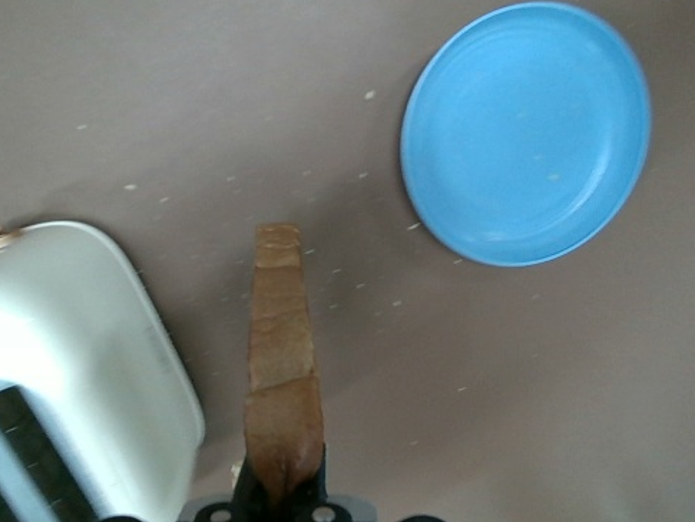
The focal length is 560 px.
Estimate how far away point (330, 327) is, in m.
0.477
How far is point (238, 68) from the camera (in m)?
0.411
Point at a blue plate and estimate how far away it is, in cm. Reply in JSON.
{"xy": [526, 129], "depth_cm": 44.2}
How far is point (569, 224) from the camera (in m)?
0.461
